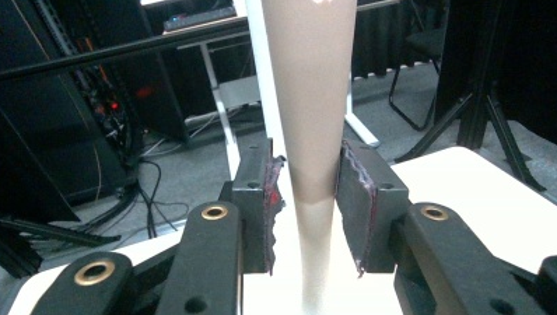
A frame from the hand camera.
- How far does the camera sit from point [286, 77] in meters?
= 0.07
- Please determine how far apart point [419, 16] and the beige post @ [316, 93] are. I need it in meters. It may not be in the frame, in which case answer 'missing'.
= 2.03
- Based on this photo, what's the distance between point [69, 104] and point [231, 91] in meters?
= 0.71
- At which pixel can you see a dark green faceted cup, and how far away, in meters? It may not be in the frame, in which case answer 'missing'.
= missing
